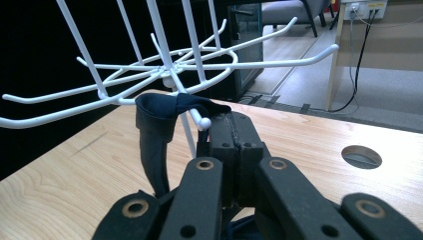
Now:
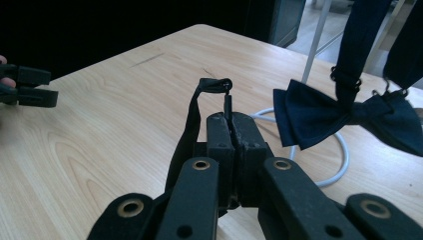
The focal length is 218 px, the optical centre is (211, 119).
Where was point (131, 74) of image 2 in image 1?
[70, 165]
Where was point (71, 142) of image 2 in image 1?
out of view
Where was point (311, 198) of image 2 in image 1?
on the gripper
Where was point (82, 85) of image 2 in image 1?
[16, 190]
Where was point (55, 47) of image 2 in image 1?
[16, 135]
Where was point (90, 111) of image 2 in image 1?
[16, 224]
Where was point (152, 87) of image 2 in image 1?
[88, 177]
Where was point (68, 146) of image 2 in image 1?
out of view
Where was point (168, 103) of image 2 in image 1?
[101, 195]
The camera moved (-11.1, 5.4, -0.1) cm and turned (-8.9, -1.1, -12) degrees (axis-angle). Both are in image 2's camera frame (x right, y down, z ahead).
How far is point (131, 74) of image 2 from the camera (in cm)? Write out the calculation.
Match in image 1: (70, 165)
Lens distortion: small
Corrected for the turn = (70, 165) rotated by (8.9, 1.1, 12) degrees = (74, 101)
Shift in x = 74 − 131 = -57 px
Pixels from centre = 74 − 211 = -137 px
Depth = (focal length × move right − pixels from centre × move ahead) ÷ shift = (218 × (-11.1) − (-137) × (-0.1)) ÷ (-57) = (-2419.8 − 13.7) ÷ (-57) = -2433.5 ÷ (-57) = 42.7 cm
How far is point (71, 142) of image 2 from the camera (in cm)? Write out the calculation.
Match in image 1: out of view, so can't triangulate
Depth by eye ≈ 29.3 cm
